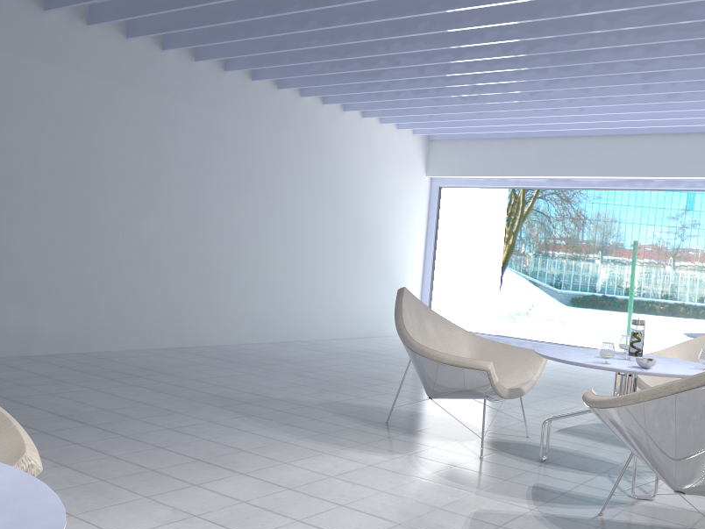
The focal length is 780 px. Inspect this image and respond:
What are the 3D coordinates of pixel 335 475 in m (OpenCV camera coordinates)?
(-0.07, 0.86, 3.16)

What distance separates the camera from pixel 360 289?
8.86 metres

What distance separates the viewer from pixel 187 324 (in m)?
6.82

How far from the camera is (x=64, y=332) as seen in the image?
5.85m

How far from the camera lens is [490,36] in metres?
5.41

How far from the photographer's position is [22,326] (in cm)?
558

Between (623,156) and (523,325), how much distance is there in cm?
323

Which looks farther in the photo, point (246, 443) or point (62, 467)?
point (246, 443)

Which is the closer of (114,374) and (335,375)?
(114,374)

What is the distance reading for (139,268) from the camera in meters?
6.37

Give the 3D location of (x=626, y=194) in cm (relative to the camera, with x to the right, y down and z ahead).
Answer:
(355, -91, 1007)

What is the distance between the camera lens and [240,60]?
270 inches

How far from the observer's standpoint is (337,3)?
192 inches

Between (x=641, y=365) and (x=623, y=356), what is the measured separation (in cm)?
46

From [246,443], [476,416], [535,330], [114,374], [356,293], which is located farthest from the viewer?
[535,330]

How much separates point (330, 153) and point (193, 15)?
280cm

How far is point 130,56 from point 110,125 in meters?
0.59

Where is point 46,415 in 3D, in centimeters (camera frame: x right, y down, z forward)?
(-150, 74, 380)

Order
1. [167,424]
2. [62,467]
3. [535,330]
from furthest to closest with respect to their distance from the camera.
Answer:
[535,330]
[167,424]
[62,467]

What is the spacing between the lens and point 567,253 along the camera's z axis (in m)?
10.5

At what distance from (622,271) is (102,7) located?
7126 mm

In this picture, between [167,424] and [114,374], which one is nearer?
[167,424]

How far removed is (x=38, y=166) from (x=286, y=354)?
2556 mm
